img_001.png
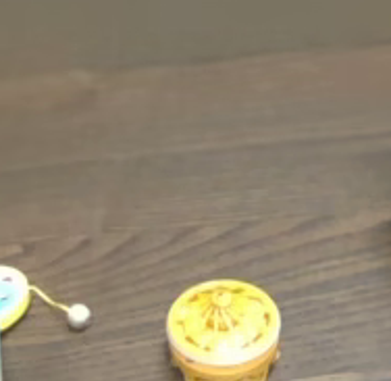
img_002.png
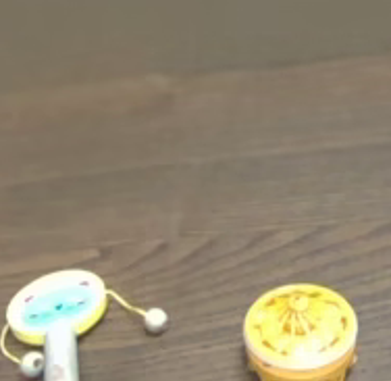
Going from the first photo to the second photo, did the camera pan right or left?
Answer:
left
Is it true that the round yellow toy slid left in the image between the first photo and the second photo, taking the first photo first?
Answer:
no
